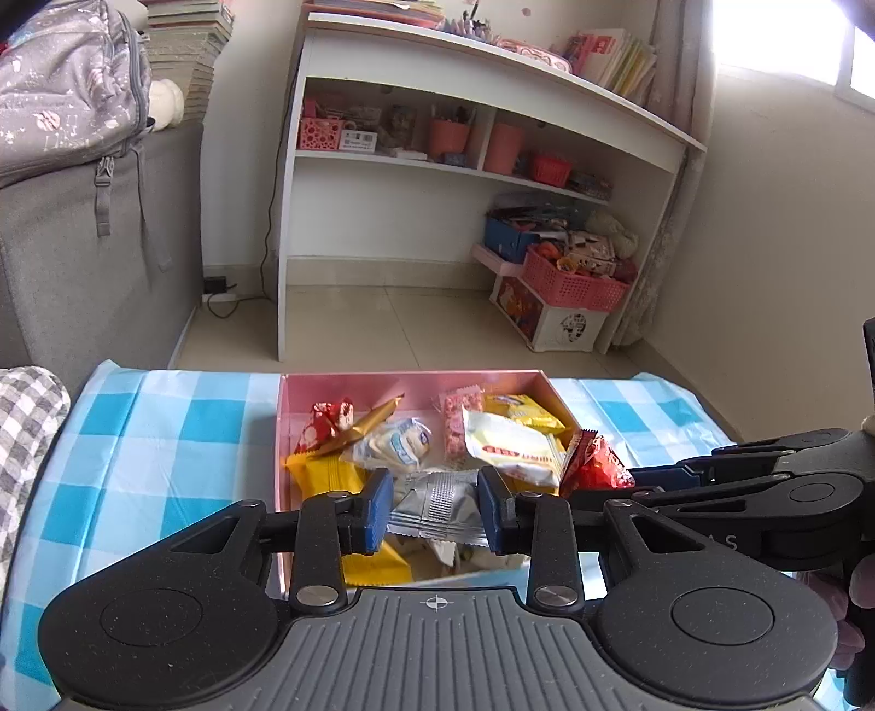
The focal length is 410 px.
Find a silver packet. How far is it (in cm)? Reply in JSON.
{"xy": [436, 507], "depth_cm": 14.2}
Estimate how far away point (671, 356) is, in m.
1.10
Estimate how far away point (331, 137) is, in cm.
84.0
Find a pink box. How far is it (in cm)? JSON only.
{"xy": [420, 386], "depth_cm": 37.7}
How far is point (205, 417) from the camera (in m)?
0.32
